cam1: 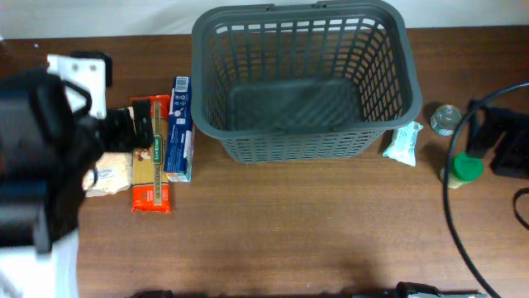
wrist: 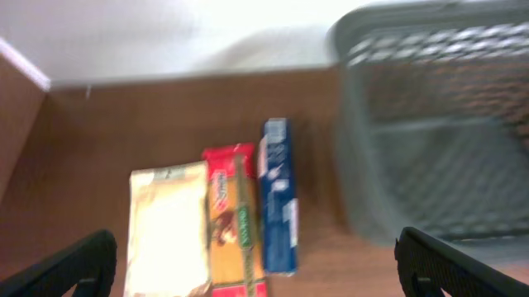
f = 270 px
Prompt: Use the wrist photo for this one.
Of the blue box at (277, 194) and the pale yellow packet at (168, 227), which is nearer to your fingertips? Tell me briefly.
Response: The blue box is the closer one.

